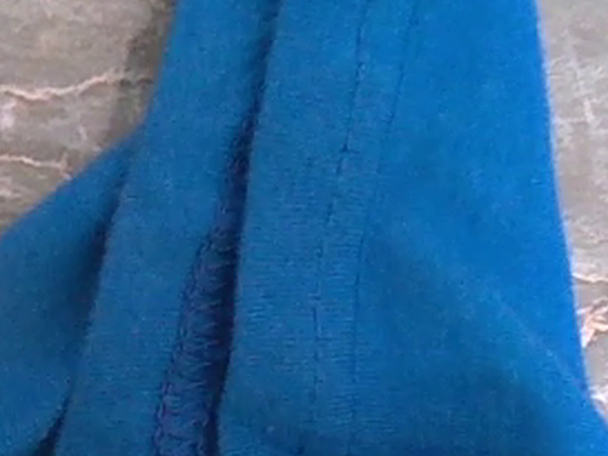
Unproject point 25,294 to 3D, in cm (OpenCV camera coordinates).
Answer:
(-3.1, 0.7, 9.5)

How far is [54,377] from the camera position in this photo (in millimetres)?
94

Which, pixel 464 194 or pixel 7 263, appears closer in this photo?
pixel 7 263

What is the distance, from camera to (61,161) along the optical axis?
0.10 meters

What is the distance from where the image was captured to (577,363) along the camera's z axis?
4.95 inches

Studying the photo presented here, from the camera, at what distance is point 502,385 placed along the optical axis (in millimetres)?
112

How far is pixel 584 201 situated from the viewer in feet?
0.44

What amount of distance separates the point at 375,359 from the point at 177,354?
2.5 cm

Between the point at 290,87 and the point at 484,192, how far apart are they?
0.095ft

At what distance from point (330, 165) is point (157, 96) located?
0.073ft

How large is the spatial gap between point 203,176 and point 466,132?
0.04 meters

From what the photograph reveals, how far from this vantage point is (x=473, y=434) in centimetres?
11.0

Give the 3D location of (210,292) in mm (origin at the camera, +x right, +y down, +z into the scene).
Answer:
(-11, 8, 102)

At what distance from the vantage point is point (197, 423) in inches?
3.93

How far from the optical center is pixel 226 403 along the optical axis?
10.1 centimetres

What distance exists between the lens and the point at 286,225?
10.6 cm

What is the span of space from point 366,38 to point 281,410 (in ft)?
0.15

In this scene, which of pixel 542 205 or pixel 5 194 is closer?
pixel 5 194

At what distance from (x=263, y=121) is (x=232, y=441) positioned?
0.125 ft

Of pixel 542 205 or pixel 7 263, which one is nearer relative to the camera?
pixel 7 263

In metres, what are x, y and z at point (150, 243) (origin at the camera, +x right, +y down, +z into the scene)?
(-0.018, 0.002, 0.100)
